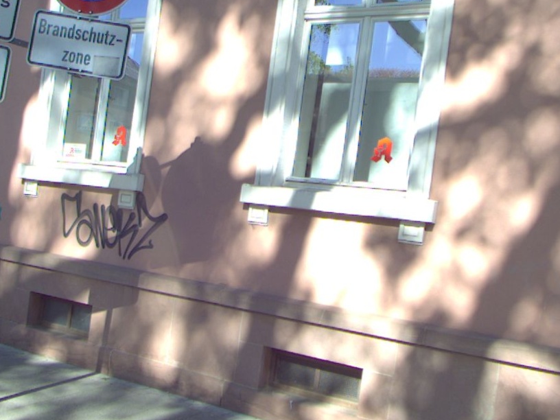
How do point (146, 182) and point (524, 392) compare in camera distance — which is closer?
point (524, 392)

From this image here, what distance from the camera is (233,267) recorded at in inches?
204

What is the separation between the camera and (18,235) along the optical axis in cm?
635

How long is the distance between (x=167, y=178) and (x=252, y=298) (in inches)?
51.0

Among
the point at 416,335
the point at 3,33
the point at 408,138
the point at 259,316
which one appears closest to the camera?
the point at 3,33

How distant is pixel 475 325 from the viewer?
4.32 meters

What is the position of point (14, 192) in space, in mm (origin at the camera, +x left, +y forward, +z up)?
(2555, 6420, 165)

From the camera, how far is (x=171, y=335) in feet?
17.5

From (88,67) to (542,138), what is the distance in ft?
9.10

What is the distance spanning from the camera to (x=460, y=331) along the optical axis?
4.31 meters

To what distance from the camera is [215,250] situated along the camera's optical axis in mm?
5310

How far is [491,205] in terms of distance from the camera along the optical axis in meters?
4.39

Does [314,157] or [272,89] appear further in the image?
[314,157]

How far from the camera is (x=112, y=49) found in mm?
3919

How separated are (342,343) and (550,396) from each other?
1.34 metres

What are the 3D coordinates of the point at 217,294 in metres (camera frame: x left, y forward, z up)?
(0.48, 5.13, -0.62)

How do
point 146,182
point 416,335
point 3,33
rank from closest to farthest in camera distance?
point 3,33, point 416,335, point 146,182

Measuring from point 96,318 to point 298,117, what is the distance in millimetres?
2353

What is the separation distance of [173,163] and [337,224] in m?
1.56

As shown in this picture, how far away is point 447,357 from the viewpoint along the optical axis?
4.31m

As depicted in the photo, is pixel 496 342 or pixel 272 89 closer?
pixel 496 342

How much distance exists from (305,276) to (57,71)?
85.3 inches

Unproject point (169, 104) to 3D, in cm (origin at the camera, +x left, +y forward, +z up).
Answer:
(93, 565, 84)
